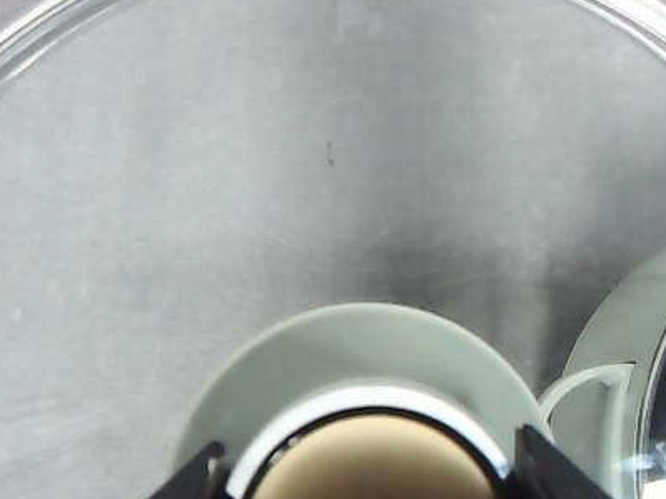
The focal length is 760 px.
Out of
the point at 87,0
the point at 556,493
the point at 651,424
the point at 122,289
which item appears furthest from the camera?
the point at 122,289

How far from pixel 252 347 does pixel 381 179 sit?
1.047 feet

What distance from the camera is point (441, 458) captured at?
0.094m

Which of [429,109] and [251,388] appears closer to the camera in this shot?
[251,388]

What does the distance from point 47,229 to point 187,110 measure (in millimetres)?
103

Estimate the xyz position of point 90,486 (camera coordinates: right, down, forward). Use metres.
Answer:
(-0.126, 0.124, 0.403)

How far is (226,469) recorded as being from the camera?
10.4cm

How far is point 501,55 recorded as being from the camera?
45.0cm

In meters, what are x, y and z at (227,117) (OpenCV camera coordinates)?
(-0.061, -0.077, 0.449)

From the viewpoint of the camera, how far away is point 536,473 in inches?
3.65

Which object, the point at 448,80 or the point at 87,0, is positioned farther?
the point at 448,80

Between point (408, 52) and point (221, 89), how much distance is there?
11.2cm

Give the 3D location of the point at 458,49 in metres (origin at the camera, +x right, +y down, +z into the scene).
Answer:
(0.075, -0.120, 0.453)

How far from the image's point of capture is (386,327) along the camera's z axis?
118 millimetres

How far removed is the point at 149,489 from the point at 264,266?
0.434 ft

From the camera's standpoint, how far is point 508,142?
1.436ft

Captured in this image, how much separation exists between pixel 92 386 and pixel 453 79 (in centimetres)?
26.7

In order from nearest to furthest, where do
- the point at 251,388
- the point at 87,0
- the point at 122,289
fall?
the point at 251,388
the point at 87,0
the point at 122,289

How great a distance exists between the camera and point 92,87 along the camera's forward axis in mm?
457

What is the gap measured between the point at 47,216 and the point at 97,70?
91 mm

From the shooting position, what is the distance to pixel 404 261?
424 millimetres

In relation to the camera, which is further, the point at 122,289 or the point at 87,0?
the point at 122,289

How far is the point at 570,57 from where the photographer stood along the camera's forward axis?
44.8cm
